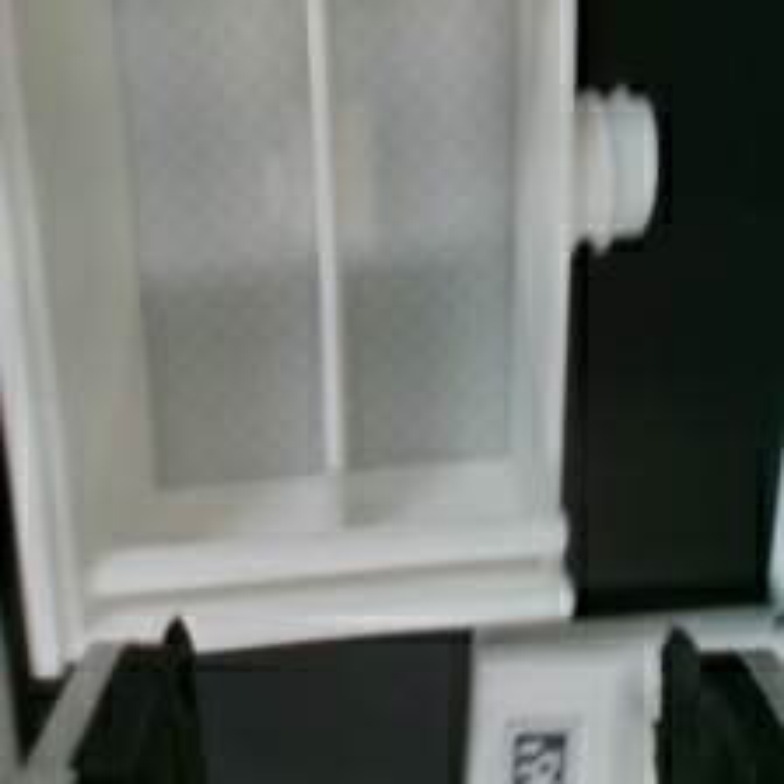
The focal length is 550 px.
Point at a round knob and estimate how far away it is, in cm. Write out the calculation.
Pixel: (614, 169)
Edges: (572, 169), (656, 169)
Apparent size = 656 − 572 = 84 px
True size ≈ 2.2 cm
Distance from the camera = focal length × true size / apparent size = 550 × 2.2 / 84 = 14.4 cm
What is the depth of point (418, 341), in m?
0.190
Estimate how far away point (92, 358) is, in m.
0.148
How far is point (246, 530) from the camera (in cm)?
17.6
